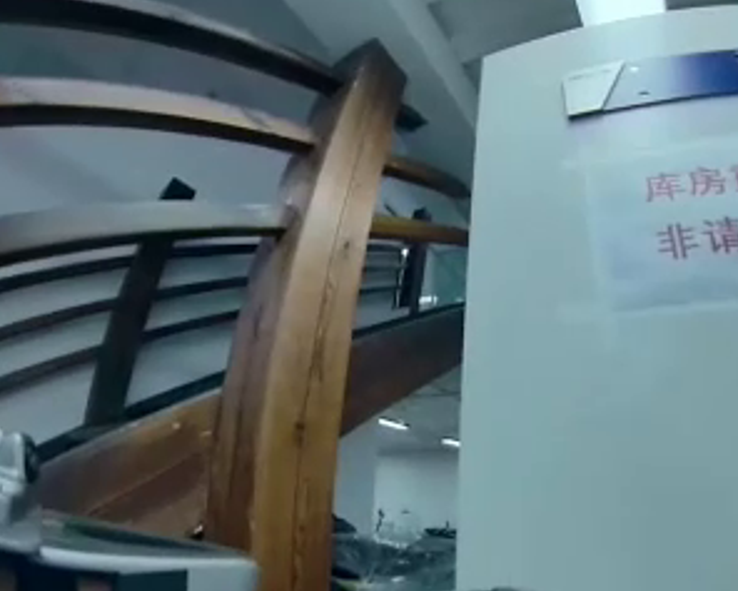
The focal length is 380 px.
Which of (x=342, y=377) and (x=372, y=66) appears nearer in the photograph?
(x=342, y=377)

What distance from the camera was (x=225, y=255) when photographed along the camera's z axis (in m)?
2.108

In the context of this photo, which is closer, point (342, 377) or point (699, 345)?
point (699, 345)

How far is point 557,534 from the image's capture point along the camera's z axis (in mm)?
242

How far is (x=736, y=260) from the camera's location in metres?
0.241

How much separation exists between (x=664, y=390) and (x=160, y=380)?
1884 mm

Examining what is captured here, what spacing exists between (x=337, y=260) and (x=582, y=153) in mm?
439

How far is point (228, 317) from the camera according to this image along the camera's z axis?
2.016m

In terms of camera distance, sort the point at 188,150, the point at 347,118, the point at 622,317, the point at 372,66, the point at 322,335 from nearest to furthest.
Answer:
the point at 622,317, the point at 322,335, the point at 347,118, the point at 372,66, the point at 188,150

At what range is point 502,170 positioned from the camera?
1.587ft

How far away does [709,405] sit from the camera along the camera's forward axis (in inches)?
8.16

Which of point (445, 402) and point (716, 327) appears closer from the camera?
point (716, 327)

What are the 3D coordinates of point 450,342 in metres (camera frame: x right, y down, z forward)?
(0.262, 0.152, 1.231)

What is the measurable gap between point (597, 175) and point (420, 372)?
781 mm

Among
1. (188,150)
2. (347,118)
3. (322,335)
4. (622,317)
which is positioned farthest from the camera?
(188,150)

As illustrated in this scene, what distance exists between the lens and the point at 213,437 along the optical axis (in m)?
0.594

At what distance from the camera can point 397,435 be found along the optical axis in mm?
2947

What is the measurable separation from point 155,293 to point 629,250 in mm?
1886

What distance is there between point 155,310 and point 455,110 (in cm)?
149.2

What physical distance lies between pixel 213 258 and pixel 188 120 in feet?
5.042

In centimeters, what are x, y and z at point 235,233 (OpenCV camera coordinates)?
(-21.5, -10.3, 64.6)

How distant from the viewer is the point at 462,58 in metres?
1.173

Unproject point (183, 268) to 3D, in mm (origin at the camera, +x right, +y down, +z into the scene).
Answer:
(-904, -157, 1916)
